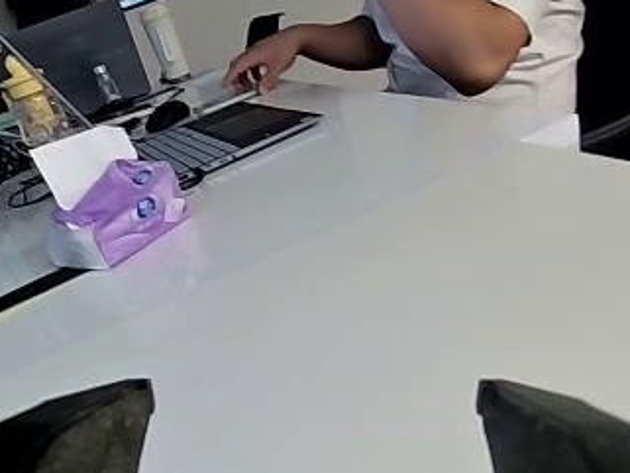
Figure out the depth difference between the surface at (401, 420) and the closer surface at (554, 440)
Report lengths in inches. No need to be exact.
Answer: 7 inches.
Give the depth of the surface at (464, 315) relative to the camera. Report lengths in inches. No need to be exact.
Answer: 13 inches.
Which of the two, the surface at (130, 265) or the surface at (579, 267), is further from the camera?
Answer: The surface at (130, 265).
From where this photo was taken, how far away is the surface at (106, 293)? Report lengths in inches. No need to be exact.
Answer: 20 inches.
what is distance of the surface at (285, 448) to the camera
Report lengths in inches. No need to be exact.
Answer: 10 inches.
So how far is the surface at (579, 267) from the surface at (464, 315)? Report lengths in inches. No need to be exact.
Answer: 3 inches.
